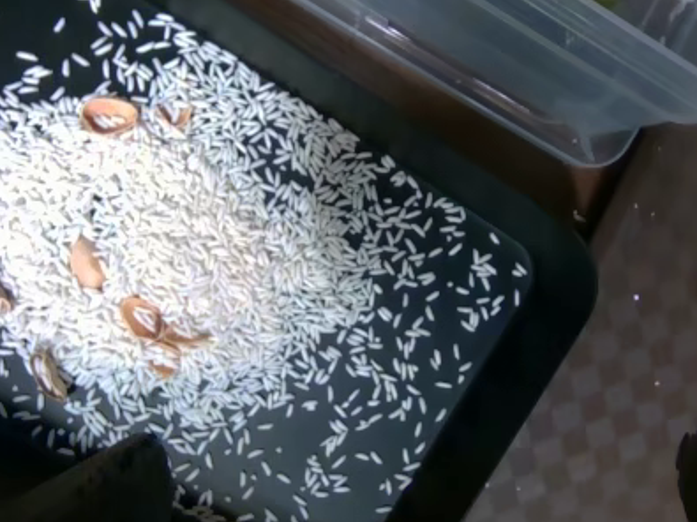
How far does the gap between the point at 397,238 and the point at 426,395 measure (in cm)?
6.7

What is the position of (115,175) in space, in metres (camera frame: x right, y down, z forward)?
(-0.087, -0.032, 0.229)

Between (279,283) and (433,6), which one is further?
(279,283)

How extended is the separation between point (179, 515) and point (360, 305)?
11.3 cm

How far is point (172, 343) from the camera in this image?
23.5 cm

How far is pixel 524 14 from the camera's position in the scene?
14.7 cm

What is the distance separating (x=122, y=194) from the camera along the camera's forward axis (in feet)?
0.755

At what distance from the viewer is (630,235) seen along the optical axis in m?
0.237

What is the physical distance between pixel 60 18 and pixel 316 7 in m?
0.094

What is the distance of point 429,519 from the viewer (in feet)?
0.756

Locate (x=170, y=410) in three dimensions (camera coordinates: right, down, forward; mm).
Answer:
(-70, 59, 238)

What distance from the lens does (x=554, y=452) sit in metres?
0.244

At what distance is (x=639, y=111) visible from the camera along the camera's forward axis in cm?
17.1

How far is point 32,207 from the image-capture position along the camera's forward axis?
0.230 m

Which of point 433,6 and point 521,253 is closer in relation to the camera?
point 433,6

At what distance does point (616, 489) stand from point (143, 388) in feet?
0.683

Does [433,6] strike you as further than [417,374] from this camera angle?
No

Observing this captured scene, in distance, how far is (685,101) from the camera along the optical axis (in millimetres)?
140

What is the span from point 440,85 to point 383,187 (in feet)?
0.154

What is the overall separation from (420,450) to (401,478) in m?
0.015

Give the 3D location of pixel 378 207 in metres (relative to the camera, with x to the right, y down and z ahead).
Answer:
(0.013, -0.022, 0.233)
